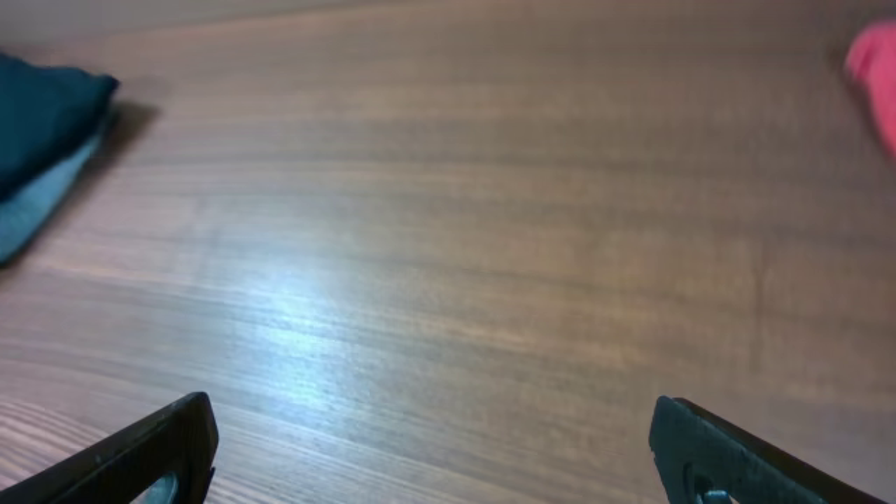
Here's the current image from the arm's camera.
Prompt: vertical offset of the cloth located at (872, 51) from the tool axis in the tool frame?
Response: up: 2.7 inches

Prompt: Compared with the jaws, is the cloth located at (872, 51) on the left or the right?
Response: right

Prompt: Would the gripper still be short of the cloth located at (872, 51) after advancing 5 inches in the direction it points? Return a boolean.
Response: true

